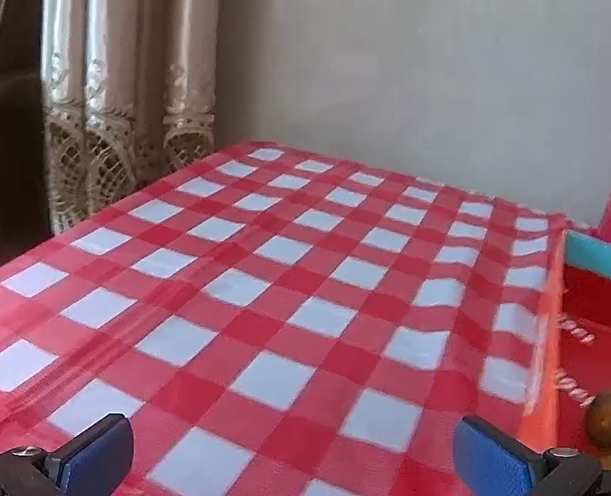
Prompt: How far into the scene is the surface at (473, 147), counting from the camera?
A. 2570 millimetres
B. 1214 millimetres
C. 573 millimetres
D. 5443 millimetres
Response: C.

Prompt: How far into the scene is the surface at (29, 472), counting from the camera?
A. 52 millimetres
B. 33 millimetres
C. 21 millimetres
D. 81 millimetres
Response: D.

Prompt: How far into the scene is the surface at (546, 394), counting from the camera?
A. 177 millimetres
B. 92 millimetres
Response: A.

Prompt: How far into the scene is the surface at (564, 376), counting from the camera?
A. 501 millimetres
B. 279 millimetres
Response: B.

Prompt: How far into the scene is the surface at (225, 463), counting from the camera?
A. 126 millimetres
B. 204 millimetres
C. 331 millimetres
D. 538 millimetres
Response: B.

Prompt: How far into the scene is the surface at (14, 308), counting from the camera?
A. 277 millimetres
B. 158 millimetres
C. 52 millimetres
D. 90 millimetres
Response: A.

